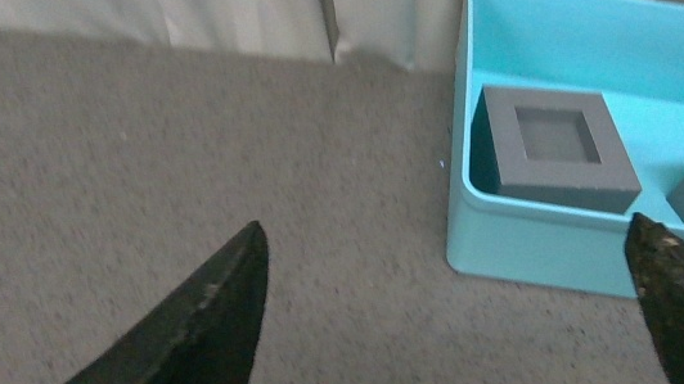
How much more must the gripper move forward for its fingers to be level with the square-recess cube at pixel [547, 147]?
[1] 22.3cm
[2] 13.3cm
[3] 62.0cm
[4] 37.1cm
[1] 22.3cm
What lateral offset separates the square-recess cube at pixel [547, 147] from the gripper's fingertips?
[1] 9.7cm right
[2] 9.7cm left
[1] 9.7cm right
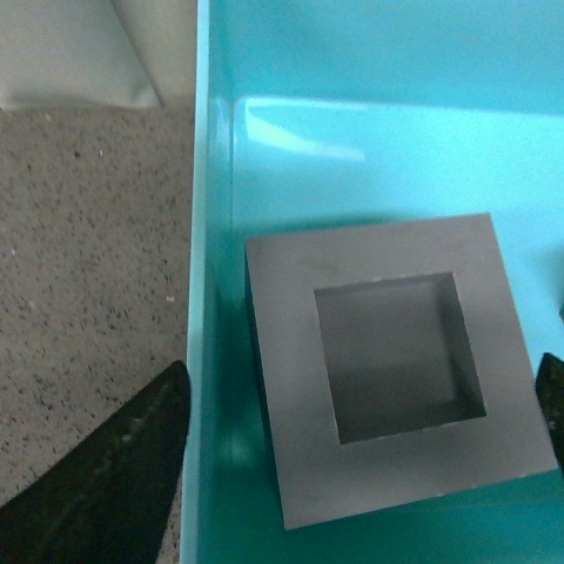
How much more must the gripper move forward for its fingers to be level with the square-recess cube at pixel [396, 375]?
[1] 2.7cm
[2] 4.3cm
[2] 4.3cm
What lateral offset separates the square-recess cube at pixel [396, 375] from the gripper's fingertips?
1.8cm right
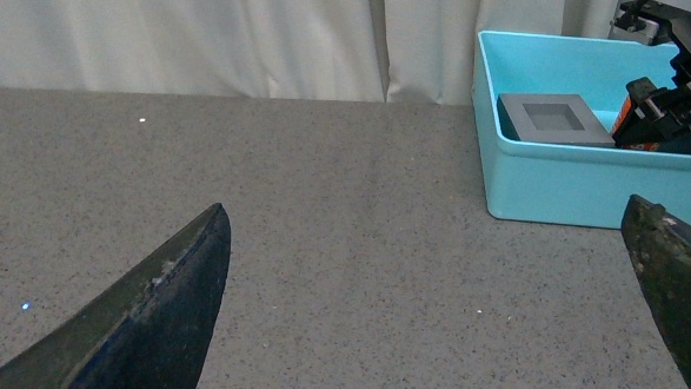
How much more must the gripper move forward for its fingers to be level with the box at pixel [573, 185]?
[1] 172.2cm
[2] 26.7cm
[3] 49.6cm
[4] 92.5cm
[2] 26.7cm
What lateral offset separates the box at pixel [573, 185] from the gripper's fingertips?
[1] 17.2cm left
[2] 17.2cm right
[2] 17.2cm right
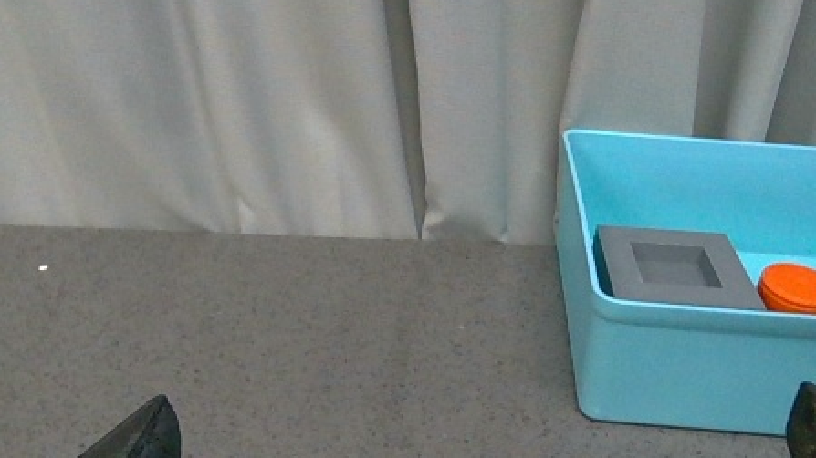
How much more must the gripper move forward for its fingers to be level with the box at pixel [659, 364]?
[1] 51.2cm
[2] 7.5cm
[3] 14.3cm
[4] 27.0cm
[4] 27.0cm
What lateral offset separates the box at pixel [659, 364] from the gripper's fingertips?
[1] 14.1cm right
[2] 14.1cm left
[1] 14.1cm right
